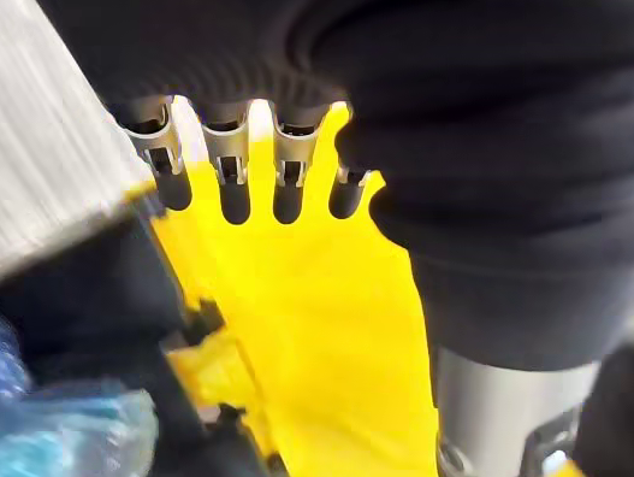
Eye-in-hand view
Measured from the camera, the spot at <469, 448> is 0.094 m away.
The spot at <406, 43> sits 0.054 m from the camera.
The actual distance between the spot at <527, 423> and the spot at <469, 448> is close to 0.020 m.
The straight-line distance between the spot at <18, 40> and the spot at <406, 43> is 0.820 m.
